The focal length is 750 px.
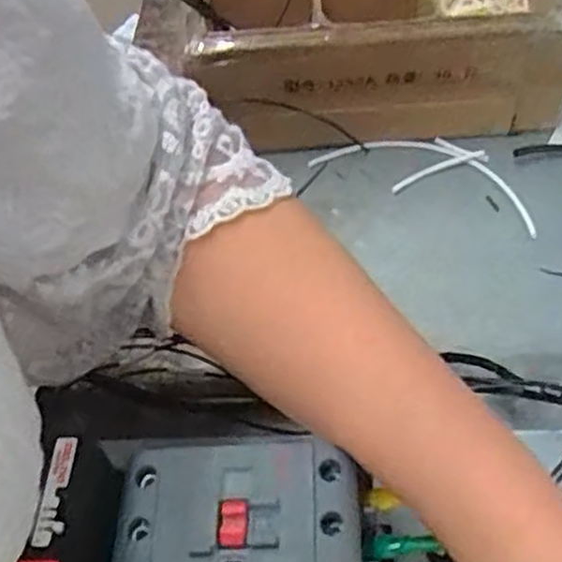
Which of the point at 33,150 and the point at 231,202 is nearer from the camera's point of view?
the point at 33,150

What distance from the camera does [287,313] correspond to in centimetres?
29.8

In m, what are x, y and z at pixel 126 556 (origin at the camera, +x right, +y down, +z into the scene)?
(-0.057, 0.101, 0.291)

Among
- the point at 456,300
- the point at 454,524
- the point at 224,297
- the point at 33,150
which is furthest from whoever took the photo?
the point at 456,300

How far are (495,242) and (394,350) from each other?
247mm

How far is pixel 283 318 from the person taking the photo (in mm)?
298

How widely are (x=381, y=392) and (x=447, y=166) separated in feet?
1.00

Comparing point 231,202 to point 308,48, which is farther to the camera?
point 308,48

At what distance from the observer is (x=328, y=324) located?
0.967 ft

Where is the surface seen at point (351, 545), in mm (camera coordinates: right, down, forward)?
(26, 97, 286)

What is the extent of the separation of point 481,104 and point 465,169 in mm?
49

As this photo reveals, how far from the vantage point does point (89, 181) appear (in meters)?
0.27

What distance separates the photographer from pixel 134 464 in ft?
1.01

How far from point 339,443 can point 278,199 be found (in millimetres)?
101

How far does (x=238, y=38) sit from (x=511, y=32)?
188 mm

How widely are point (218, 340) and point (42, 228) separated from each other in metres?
0.09

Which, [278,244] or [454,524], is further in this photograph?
[278,244]

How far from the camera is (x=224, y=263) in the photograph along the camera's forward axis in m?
0.30

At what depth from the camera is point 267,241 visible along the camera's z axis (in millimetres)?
307

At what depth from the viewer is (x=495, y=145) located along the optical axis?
0.55m

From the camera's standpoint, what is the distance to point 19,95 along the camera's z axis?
0.23 m

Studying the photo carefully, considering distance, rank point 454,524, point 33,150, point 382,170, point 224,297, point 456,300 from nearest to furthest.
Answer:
point 33,150
point 454,524
point 224,297
point 456,300
point 382,170

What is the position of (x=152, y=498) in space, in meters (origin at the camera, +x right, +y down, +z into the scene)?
(-0.049, 0.083, 0.301)
